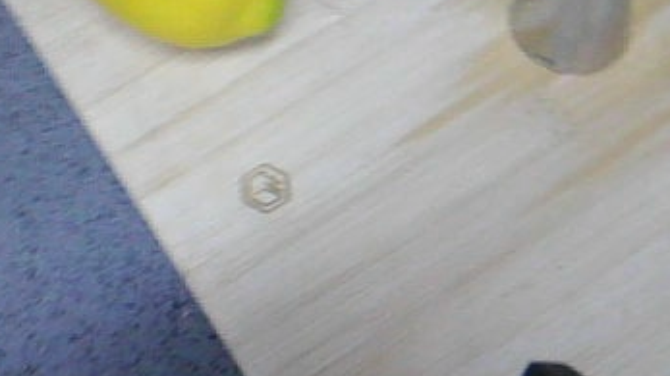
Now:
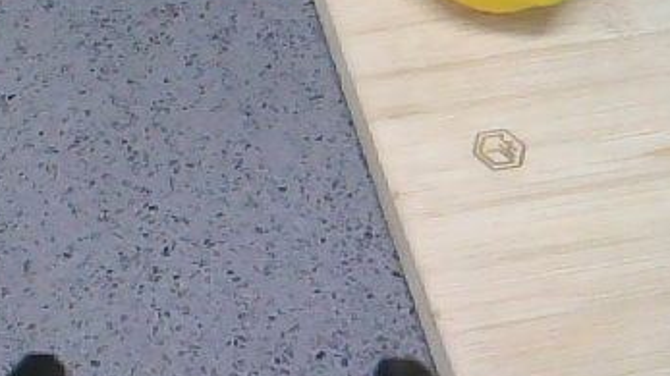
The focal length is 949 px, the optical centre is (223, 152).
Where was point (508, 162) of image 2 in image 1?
[277, 200]
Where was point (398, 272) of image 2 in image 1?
[212, 334]
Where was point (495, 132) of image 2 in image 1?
[256, 170]
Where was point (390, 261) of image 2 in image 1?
[204, 325]
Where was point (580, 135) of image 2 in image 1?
[333, 144]
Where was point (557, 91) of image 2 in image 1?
[301, 101]
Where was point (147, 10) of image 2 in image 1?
out of view
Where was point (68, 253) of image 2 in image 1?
out of view
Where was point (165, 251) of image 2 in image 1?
out of view
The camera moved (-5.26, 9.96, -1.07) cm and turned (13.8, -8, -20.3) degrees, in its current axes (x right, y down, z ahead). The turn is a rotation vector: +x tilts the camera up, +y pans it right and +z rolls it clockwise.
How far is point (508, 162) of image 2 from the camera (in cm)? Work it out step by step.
Match in image 1: (277, 200)
Lens distortion: small
Corrected for the turn = (277, 200) rotated by (-13.8, 8, 20.3) degrees = (352, 476)
Shift in y = 476 - 162 = 314 px
Pixels from centre = 476 - 152 = 324 px
Depth = (focal length × move down - pixels from centre × move ahead) / shift = (949 × 9.96 - 324 × (-1.07)) / 314 = (9452.04 - (-346.68)) / 314 = 9798.72 / 314 = 31.2 cm
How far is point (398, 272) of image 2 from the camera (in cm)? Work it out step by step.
Match in image 1: (212, 334)
Lens distortion: small
Corrected for the turn = (212, 334) rotated by (-13.8, 8, 20.3) degrees = (237, 591)
Shift in y = 591 - 272 = 319 px
Pixels from centre = 591 - 152 = 439 px
Depth = (focal length × move down - pixels from centre × move ahead) / shift = (949 × 9.96 - 439 × (-1.07)) / 319 = (9452.04 - (-469.73)) / 319 = 9921.77 / 319 = 31.1 cm
